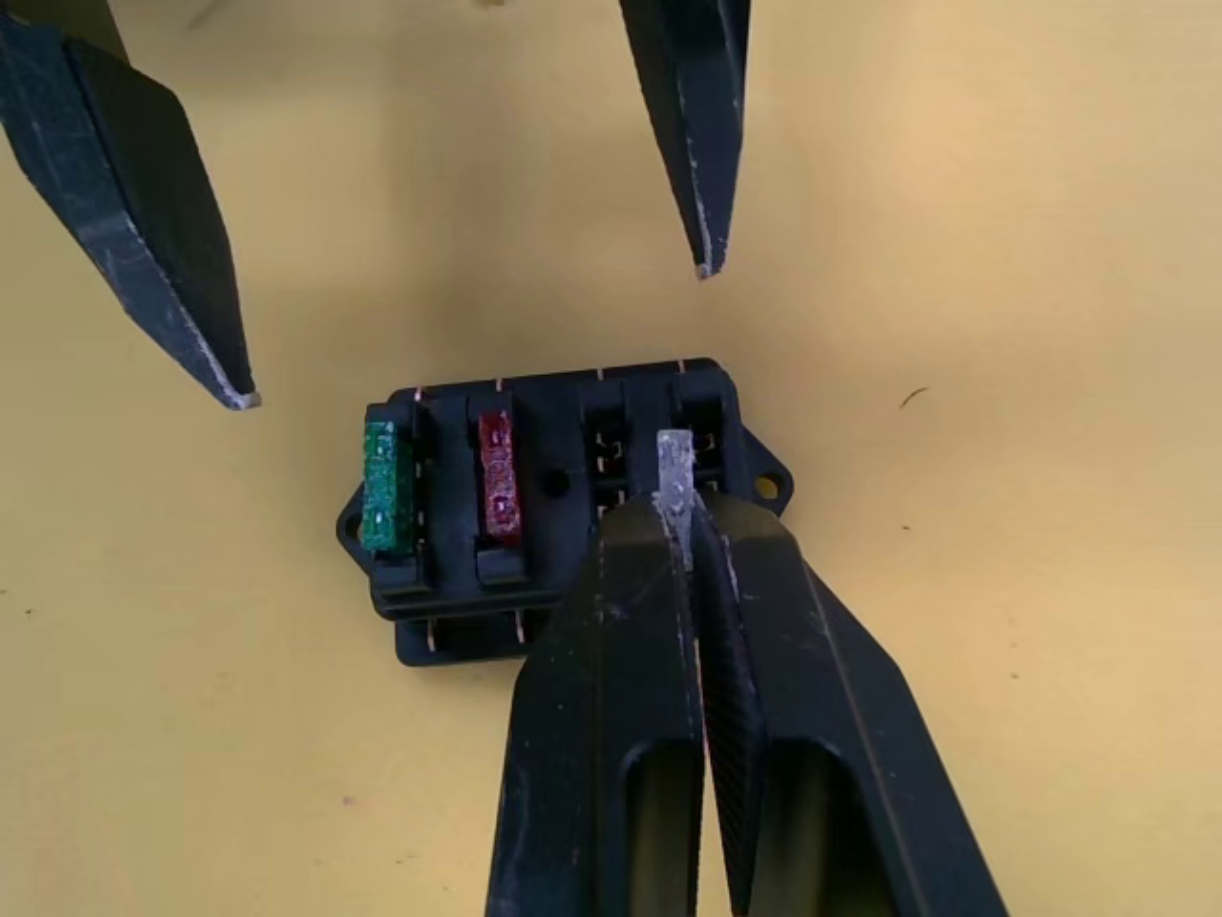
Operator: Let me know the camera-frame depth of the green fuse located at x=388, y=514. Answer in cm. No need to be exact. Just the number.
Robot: 12
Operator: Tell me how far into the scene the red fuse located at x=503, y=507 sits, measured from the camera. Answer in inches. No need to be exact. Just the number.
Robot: 5
